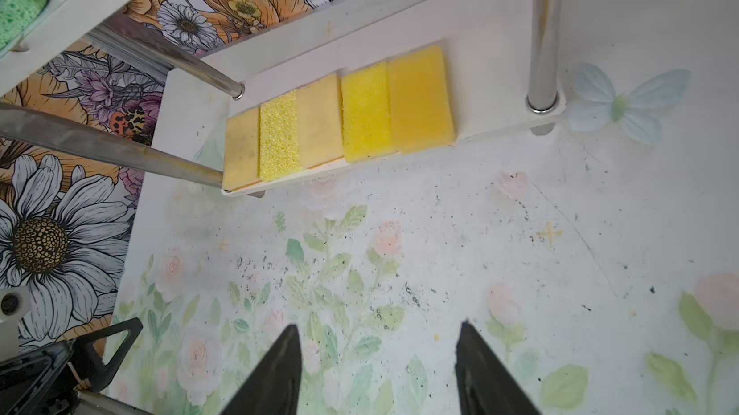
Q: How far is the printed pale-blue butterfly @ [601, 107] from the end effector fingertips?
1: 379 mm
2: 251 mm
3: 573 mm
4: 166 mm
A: 1
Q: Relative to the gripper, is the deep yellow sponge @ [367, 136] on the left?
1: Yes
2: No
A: 1
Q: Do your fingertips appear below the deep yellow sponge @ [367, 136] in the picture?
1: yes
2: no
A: 1
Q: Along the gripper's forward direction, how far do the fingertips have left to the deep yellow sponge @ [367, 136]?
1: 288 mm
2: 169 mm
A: 1
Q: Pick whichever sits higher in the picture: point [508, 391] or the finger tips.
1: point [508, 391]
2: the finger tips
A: 2
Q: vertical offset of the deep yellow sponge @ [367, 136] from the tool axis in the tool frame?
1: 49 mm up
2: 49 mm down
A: 2
